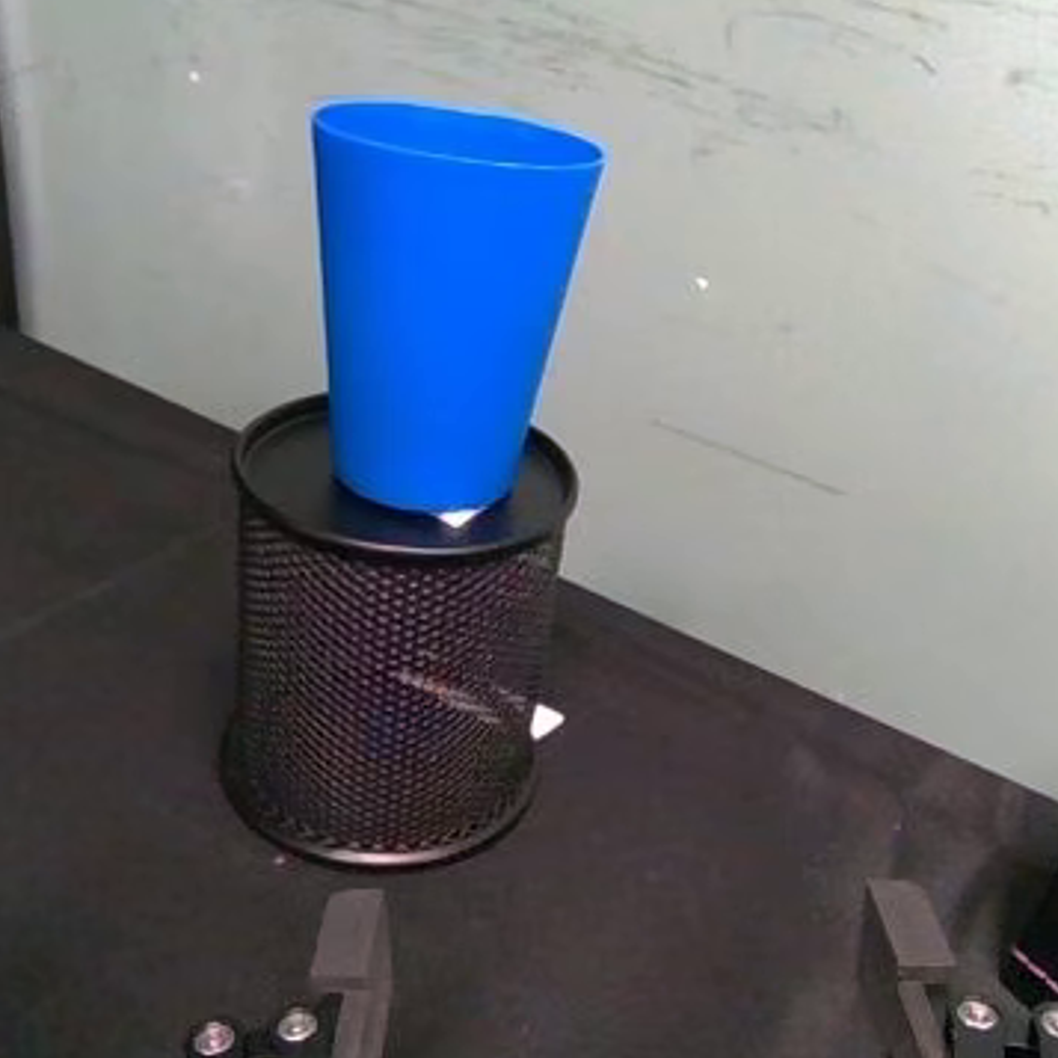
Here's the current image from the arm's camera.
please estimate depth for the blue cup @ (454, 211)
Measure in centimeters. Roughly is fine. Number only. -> 23
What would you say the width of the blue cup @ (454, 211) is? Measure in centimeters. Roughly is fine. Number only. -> 5
